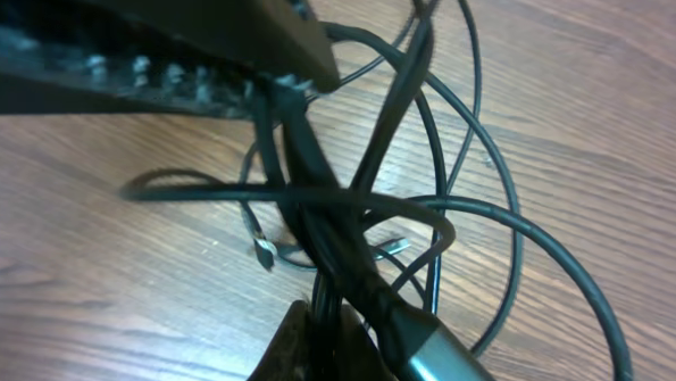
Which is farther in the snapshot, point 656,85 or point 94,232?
point 656,85

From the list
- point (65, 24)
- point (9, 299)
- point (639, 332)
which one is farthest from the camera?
point (639, 332)

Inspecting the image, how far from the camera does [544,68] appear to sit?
0.323 m

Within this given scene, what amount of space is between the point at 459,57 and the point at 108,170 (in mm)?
315

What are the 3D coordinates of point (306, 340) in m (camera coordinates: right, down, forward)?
(-0.006, 0.030, 0.073)

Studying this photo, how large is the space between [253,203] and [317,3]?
0.591ft

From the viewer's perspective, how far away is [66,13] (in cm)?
4.1

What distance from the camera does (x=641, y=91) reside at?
0.326 meters

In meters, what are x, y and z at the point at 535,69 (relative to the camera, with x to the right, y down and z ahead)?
(0.174, -0.106, 0.323)

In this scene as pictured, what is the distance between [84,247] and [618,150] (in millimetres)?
465

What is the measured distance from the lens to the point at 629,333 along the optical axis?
12.56 inches

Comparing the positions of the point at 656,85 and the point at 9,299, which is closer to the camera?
the point at 9,299

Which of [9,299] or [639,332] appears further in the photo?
[639,332]

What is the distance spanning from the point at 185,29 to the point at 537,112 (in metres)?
0.344

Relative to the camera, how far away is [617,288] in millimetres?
320

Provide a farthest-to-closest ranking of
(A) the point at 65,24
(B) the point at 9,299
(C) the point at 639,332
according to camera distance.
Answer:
(C) the point at 639,332, (B) the point at 9,299, (A) the point at 65,24

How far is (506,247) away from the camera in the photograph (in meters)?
0.317

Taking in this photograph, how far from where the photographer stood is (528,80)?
1.058 feet

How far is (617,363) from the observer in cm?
31.4

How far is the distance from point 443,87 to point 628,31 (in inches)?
6.92

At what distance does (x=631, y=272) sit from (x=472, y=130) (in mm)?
185

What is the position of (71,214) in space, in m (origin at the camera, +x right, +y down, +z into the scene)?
(-0.224, 0.020, 0.303)

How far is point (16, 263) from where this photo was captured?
0.983ft
